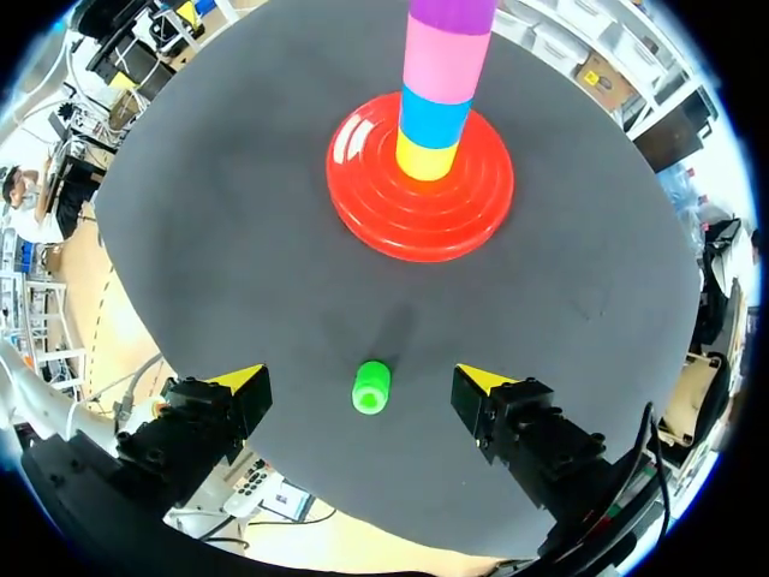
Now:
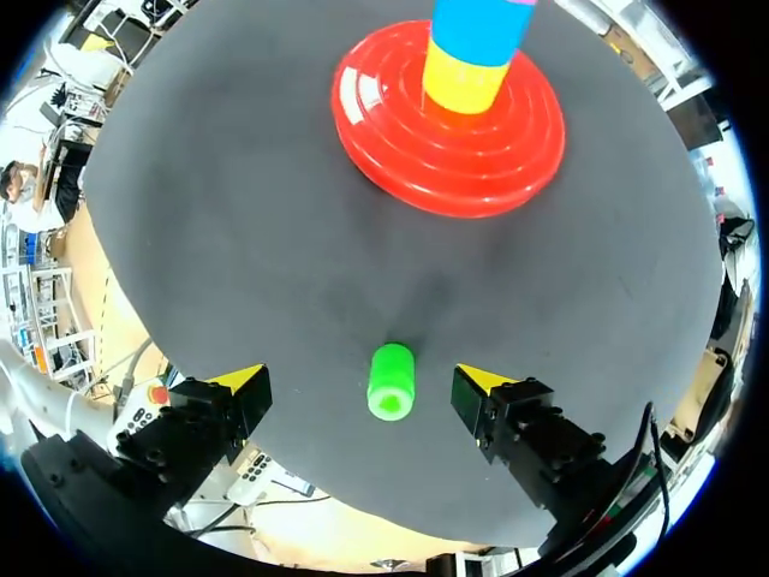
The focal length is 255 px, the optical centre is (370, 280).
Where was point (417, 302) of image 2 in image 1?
[391, 329]
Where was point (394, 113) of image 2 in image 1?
[372, 182]
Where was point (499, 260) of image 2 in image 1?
[457, 294]
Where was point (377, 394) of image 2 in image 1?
[359, 396]
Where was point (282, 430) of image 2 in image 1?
[281, 439]
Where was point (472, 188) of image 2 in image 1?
[432, 239]
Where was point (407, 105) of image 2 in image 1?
[383, 175]
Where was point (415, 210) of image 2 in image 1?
[389, 258]
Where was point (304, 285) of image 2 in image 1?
[302, 316]
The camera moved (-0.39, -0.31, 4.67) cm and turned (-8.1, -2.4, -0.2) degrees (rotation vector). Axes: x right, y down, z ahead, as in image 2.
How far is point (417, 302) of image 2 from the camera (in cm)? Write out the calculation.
Match in image 1: (391, 329)
Lens distortion: small
Without the rotation = (391, 329) rotated by (8.1, 2.4, 0.2) degrees = (401, 293)
Shift in x = 401 − 417 = -16 px
Pixels from centre = 401 − 370 = 31 px
Depth = (focal length × move right − pixels from centre × move ahead) ÷ shift = (255 × (-0.39) − 31 × 4.67) ÷ (-16) = (-99.45 − 144.77) ÷ (-16) = -244.22 ÷ (-16) = 15.3 cm
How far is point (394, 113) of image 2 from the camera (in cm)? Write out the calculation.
Match in image 1: (372, 182)
Lens distortion: too large to triangulate
Estimated depth ≈ 12.9 cm
